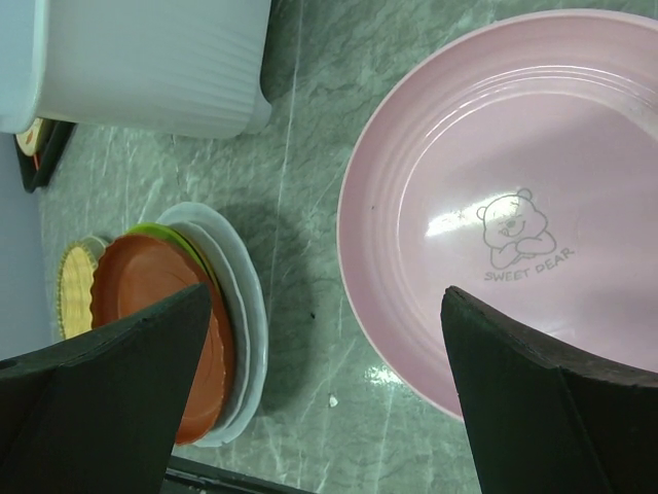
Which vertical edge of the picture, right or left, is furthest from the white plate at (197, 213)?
right
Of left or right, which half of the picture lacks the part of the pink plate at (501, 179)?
left
